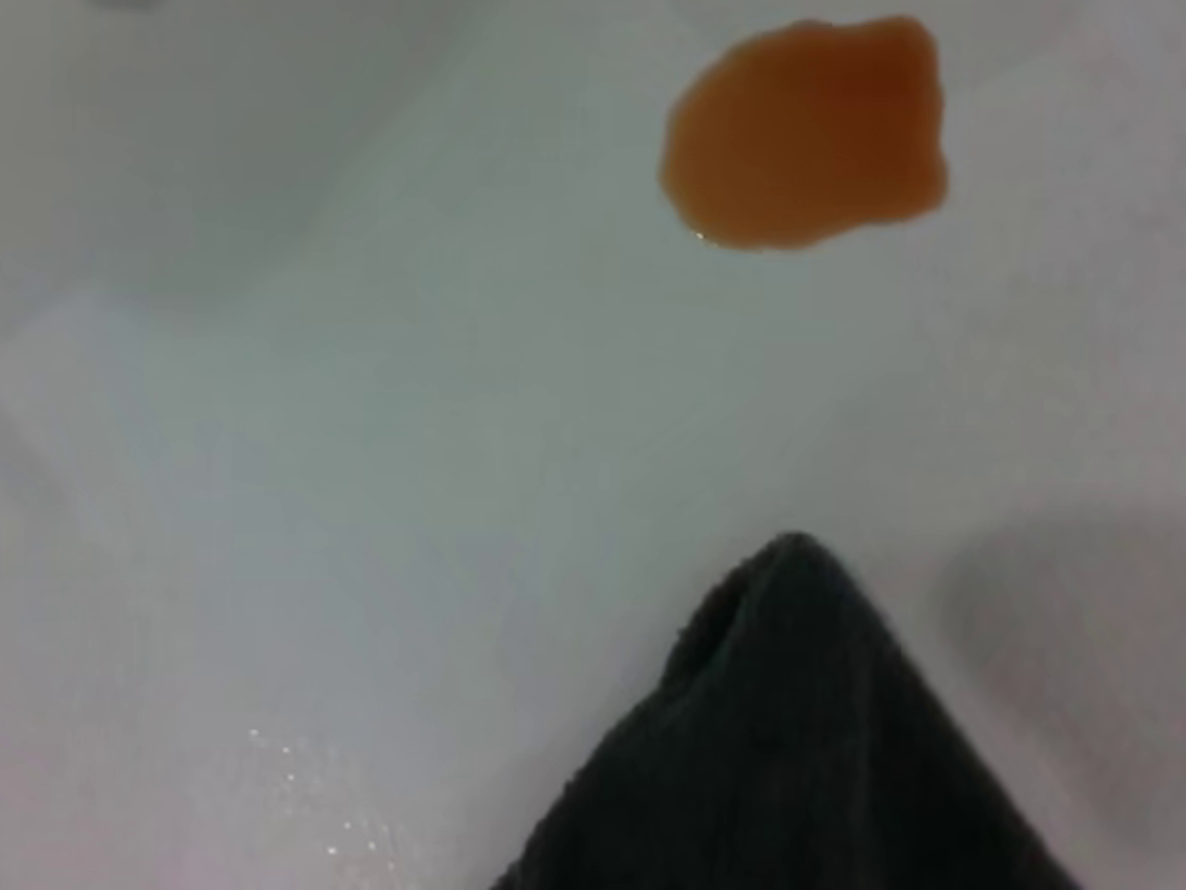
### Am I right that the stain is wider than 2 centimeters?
Yes.

